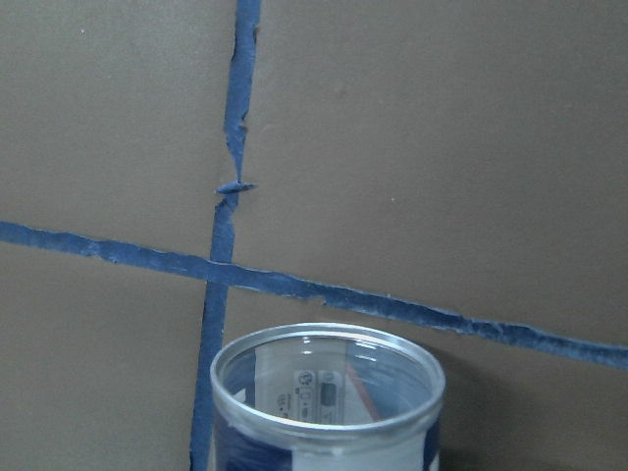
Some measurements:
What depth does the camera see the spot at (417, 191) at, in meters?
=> About 0.173 m.
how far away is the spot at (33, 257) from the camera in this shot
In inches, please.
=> About 8.5 in.
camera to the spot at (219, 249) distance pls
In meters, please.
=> About 0.195 m.
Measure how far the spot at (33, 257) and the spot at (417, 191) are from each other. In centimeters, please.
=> About 17.9 cm.
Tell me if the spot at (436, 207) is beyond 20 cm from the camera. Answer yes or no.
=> No.
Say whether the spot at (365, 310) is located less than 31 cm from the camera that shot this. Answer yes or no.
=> Yes.
